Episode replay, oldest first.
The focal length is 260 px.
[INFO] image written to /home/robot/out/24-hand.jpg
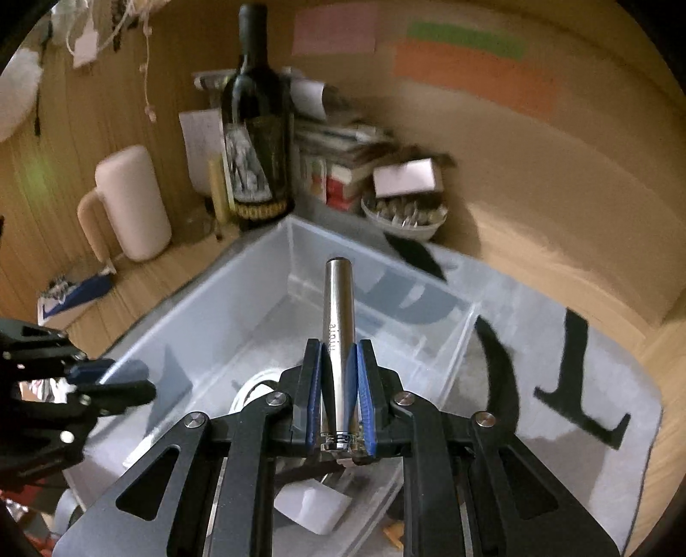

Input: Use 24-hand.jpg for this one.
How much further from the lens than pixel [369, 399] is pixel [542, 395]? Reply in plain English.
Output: 9.6 centimetres, approximately.
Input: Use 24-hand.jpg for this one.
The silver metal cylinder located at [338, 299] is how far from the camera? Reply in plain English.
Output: Roughly 12.5 centimetres from the viewpoint.
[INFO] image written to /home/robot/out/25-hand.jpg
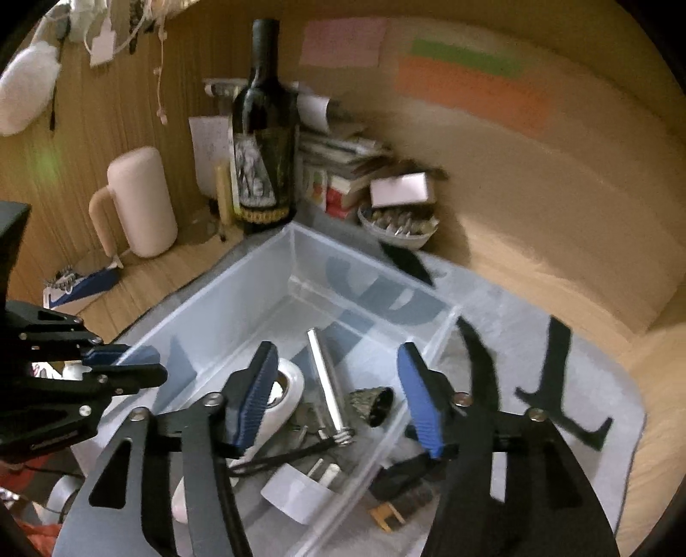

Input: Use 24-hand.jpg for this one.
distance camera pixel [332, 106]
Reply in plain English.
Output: It's roughly 30.5 centimetres from the lens.
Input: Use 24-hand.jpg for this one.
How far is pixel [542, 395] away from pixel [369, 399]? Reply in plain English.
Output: They're about 21.6 centimetres apart.
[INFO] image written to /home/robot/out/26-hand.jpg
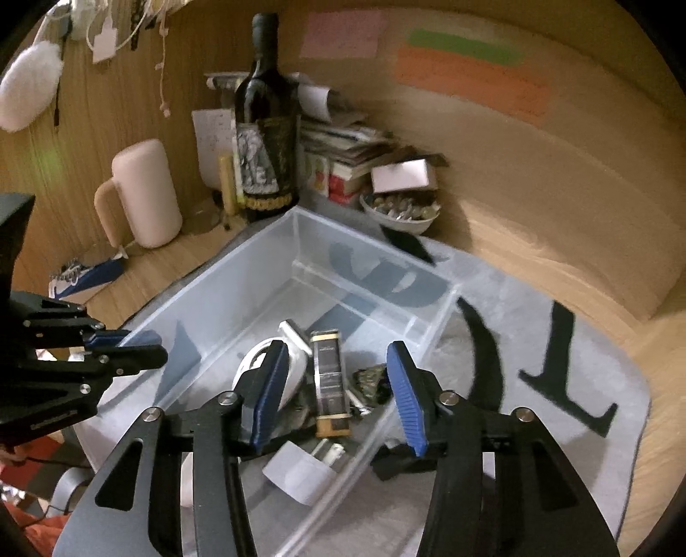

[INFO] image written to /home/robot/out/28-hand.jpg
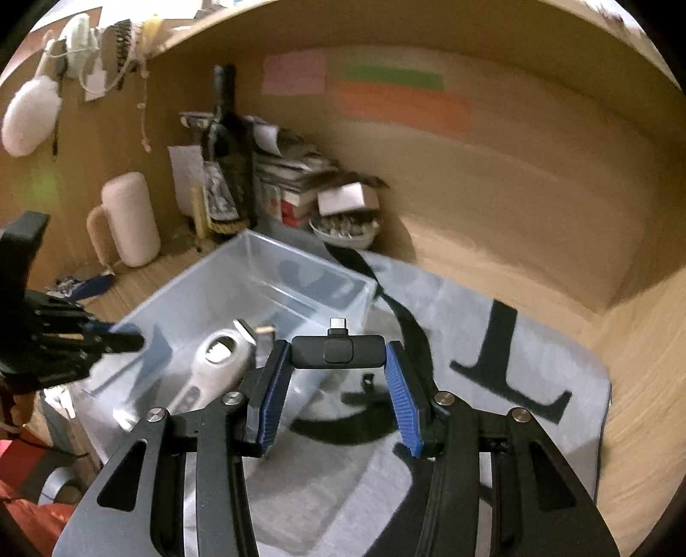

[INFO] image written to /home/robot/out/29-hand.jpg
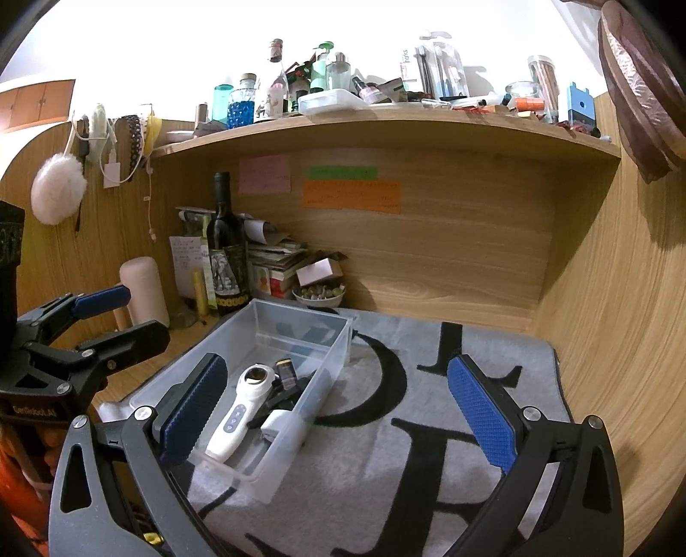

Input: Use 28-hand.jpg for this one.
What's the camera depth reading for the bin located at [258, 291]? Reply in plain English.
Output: Estimated at 32.1 centimetres.
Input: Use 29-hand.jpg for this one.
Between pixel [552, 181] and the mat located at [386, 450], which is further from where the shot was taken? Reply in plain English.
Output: I'd go with pixel [552, 181].
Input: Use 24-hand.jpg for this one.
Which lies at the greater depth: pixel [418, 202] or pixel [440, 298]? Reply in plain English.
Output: My answer is pixel [418, 202].
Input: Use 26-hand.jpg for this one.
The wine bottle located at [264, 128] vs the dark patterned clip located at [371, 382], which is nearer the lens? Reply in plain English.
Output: Going with the dark patterned clip.
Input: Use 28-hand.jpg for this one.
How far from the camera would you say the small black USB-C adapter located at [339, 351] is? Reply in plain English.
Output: Somewhere near 12.5 centimetres.
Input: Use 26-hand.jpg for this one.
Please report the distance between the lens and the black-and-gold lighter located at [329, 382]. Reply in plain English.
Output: The black-and-gold lighter located at [329, 382] sits about 17.6 centimetres away.
